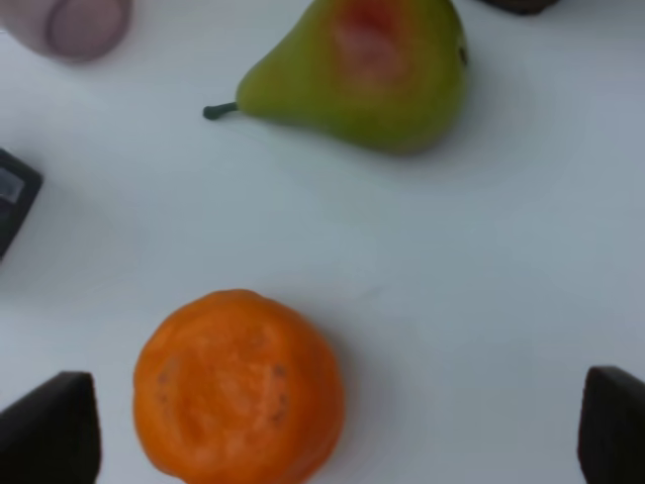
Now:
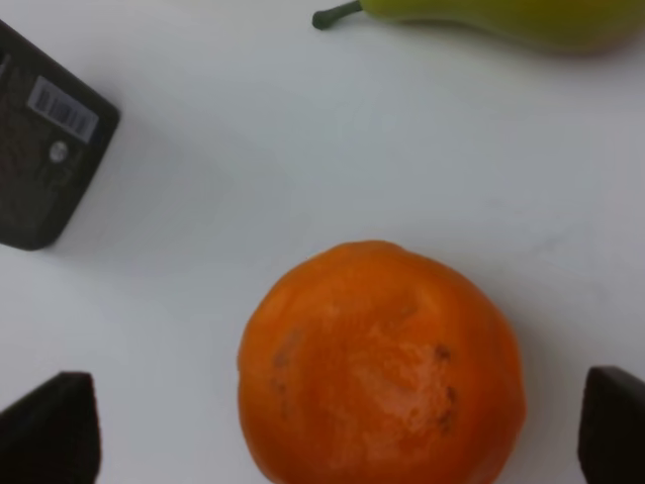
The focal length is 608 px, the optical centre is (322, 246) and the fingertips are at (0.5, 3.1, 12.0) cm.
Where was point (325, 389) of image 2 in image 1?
[196, 399]
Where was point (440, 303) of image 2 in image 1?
[279, 336]
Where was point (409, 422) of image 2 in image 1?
[254, 421]
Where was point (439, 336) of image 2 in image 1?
[276, 360]
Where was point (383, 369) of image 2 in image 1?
[239, 383]
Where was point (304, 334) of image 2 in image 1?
[182, 359]
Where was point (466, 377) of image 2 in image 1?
[293, 387]
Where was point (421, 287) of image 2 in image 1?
[267, 325]
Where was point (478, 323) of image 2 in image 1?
[305, 350]
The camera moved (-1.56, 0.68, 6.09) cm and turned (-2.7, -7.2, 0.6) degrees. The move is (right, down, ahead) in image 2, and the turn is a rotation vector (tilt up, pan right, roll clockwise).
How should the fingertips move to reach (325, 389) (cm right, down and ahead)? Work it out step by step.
Same point in image 1: (196, 399)
Lens distortion: small
Corrected for the turn = (196, 399) rotated by (2.7, 7.2, -0.6) degrees = (276, 367)
Disparity in x = 276 - 325 = -49 px
Pixels from centre = 276 - 322 = -46 px
Depth = (focal length * move right - pixels from centre * move ahead) / disparity = (608 * (-1.56) - (-46) * 6.09) / (-49) = (-948.48 - (-280.14)) / (-49) = -668.34 / (-49) = 13.6 cm
Right of the camera = (x - centre x) * depth / focal length = (325 - 322) * 13.6 / 608 = 0.1 cm
Down from the camera = (y - centre y) * depth / focal length = (389 - 246) * 13.6 / 608 = 3.2 cm
From the fingertips = (right, down, depth) - fingertips = (0.1, 3.2, 13.6) - (0.5, 3.1, 12.0) = (-0.4, 0.1, 1.6) cm
Between the fingers? maybe
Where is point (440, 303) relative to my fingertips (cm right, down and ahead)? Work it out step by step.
Same point in image 1: (279, 336)
Lens distortion: small
Corrected for the turn = (279, 336) rotated by (2.7, 7.2, -0.6) degrees = (356, 307)
Disparity in x = 356 - 440 = -84 px
Pixels from centre = 356 - 322 = 34 px
Depth = (focal length * move right - pixels from centre * move ahead) / disparity = (608 * (-1.56) - 34 * 6.09) / (-84) = (-948.48 - 207.06) / (-84) = -1155.54 / (-84) = 13.8 cm
Right of the camera = (x - centre x) * depth / focal length = (440 - 322) * 13.8 / 608 = 2.7 cm
Down from the camera = (y - centre y) * depth / focal length = (303 - 246) * 13.8 / 608 = 1.3 cm
From the fingertips = (right, down, depth) - fingertips = (2.7, 1.3, 13.8) - (0.5, 3.1, 12.0) = (2.2, -1.8, 1.8) cm
Between the fingers? no
